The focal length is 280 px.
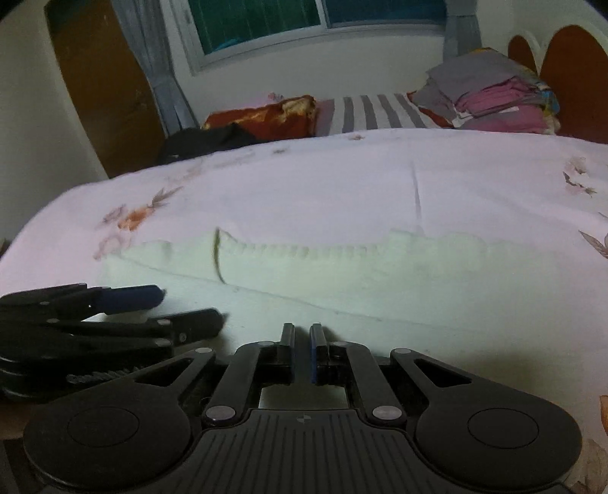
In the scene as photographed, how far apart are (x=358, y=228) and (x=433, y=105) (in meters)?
1.28

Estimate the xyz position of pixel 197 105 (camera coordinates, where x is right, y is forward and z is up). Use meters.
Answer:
(-0.731, 1.609, 1.072)

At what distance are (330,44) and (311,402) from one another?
5.927 feet

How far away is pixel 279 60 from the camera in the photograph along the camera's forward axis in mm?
1399

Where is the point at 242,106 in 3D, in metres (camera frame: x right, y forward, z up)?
(-0.408, 1.618, 1.030)

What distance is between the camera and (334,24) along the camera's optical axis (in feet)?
4.00

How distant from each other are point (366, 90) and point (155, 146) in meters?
1.51

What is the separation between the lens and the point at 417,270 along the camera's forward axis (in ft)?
0.59

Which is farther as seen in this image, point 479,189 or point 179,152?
point 179,152

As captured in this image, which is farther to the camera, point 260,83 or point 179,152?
point 260,83

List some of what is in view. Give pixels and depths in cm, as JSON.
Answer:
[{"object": "pale garment", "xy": [342, 273], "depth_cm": 19.3}, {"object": "floral bedsheet", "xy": [342, 181], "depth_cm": 27.3}]

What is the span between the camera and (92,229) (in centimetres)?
33.1

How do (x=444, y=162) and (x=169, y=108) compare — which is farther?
(x=169, y=108)

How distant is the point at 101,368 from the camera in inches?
3.61

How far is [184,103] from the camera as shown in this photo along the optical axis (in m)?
1.55

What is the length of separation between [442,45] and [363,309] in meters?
1.84

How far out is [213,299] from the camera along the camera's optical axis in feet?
0.66

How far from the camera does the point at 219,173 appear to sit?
0.35 metres
